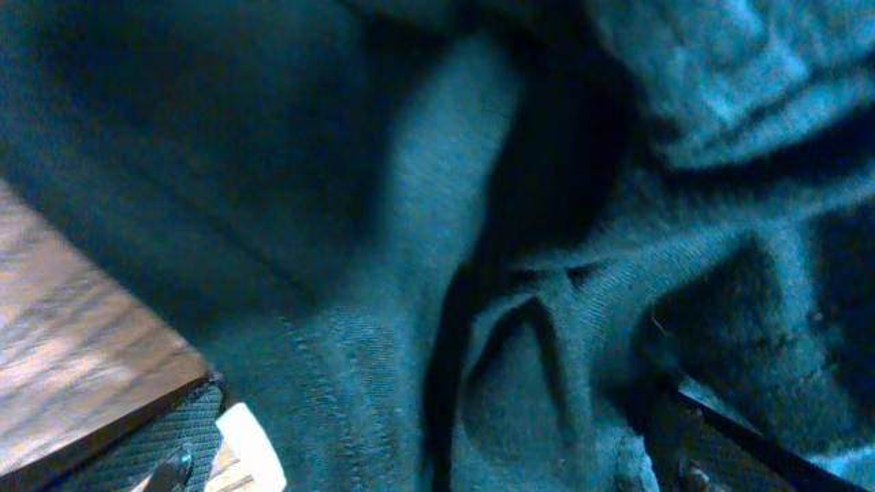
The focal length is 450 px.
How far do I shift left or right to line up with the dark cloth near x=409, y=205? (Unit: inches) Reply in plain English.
My estimate is 0.2 inches left.
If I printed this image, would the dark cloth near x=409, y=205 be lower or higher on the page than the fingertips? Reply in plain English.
In the image, the dark cloth near x=409, y=205 appears higher than the fingertips.
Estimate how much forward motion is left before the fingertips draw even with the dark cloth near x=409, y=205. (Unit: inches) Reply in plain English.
0.4 inches or so.
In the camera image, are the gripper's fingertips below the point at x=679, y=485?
No.
